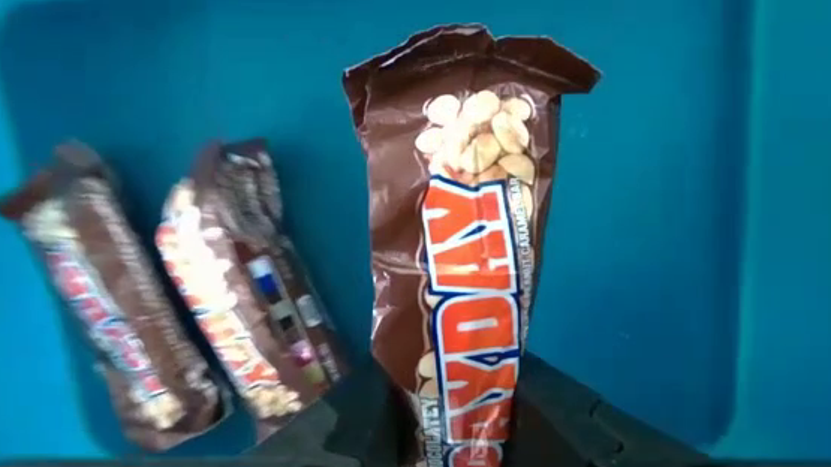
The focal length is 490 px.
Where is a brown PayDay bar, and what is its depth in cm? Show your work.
Location: (62, 207)
Edge pixels: (41, 172), (195, 434)
Apparent size = √((195 − 41)² + (434 − 172)²) = 304 px
Actual size ≈ 9.5 cm
Distance from the camera = focal length × actual size / apparent size = 490 × 9.5 / 304 = 15.3 cm
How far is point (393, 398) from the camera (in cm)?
8.0
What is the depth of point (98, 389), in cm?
18.1
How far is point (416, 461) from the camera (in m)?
0.081
